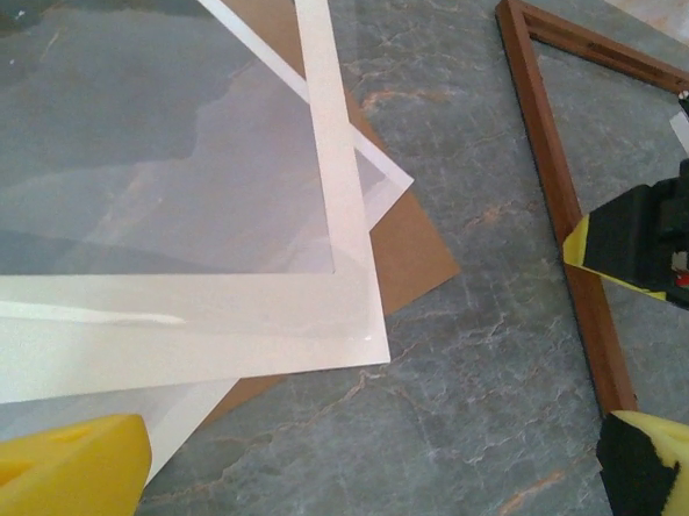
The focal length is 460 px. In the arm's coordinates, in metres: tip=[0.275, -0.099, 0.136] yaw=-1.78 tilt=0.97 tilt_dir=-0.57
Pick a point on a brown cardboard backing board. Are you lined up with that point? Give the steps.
Brown cardboard backing board: at (414, 260)
Going straight down, the gripper lands at: (242, 458)
Gap right in the image ≈ 0.089 m
Gap up in the image ≈ 0.109 m
Image right, in the arm's axes = (cos(yaw), sin(yaw)) = (cos(-1.78), sin(-1.78)) = (-0.208, -0.978)
Image up, in the arm's axes = (-sin(yaw), cos(yaw)) = (0.978, -0.208)
Move = gap right × image right + gap up × image up = 0.089 × (-0.208, -0.978) + 0.109 × (0.978, -0.208) = (0.088, -0.110) m
New position = tip + move = (0.275, -0.099) + (0.088, -0.110) = (0.363, -0.209) m
Distance to move = √(0.088² + (-0.110)²) = 0.141 m
Lined up (within 0.02 m)? 0.141 ≥ 0.02, so no
